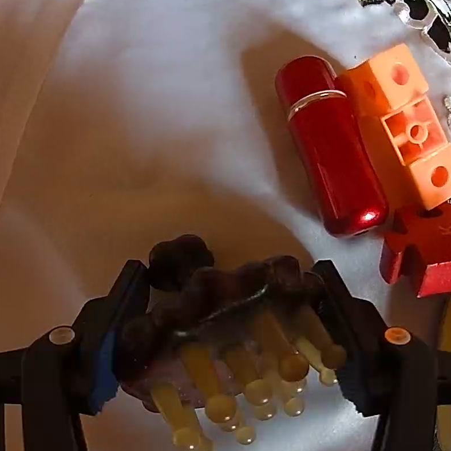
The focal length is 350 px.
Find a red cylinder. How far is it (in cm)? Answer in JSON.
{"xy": [320, 113], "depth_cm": 12.5}
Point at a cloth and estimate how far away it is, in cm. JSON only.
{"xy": [94, 111], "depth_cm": 15.6}
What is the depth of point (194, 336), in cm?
8.1
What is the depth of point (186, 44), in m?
0.167
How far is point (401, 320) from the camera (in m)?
0.114
